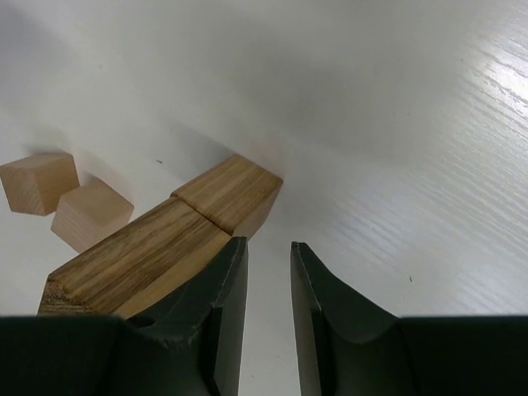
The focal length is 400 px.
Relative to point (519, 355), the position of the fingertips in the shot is higher.
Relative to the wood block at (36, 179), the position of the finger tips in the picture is lower.
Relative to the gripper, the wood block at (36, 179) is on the left.
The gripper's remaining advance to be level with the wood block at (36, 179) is 7.4 centimeters.
